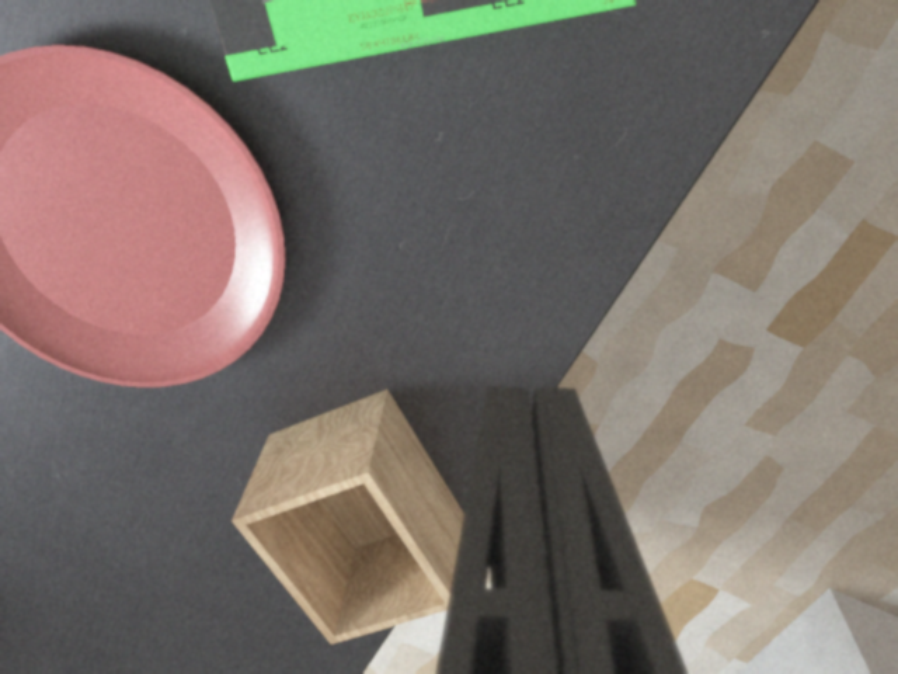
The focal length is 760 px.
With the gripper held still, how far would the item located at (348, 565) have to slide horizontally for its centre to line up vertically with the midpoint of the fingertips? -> 17.7cm.
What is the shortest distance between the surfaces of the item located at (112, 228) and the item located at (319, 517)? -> 4.1cm.
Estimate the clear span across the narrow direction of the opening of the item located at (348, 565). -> 5.2cm.
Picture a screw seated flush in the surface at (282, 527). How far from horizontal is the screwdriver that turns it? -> 0 degrees.
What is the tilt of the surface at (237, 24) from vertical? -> 90 degrees.
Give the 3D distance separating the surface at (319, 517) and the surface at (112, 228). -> 15.0cm.
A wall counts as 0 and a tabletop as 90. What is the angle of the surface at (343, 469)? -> 0 degrees.
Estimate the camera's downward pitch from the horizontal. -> 60 degrees.
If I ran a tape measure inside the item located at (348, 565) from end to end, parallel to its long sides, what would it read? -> 6.7cm.
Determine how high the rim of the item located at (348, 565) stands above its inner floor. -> 5.0cm.
